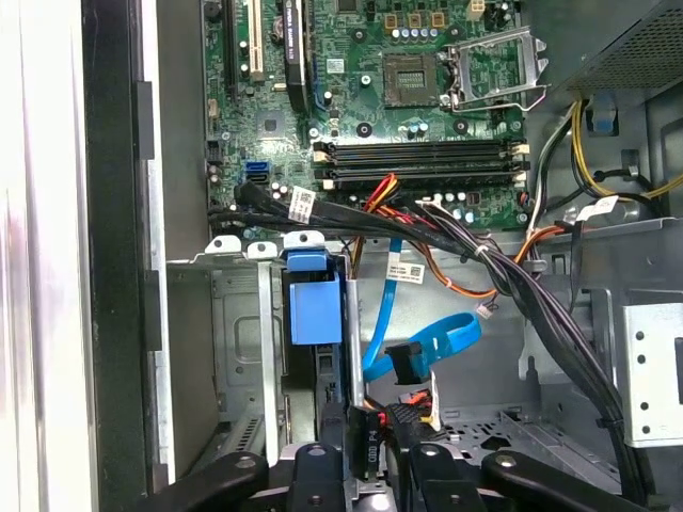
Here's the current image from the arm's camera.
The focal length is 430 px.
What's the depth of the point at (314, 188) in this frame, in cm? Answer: 32.2 cm
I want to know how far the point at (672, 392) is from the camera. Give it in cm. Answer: 18.0 cm
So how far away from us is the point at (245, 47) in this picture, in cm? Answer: 31.7 cm
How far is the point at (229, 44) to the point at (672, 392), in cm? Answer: 34.4 cm
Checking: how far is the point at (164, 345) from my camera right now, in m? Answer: 0.168 m
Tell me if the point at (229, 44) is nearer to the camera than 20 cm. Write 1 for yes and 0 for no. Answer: 0
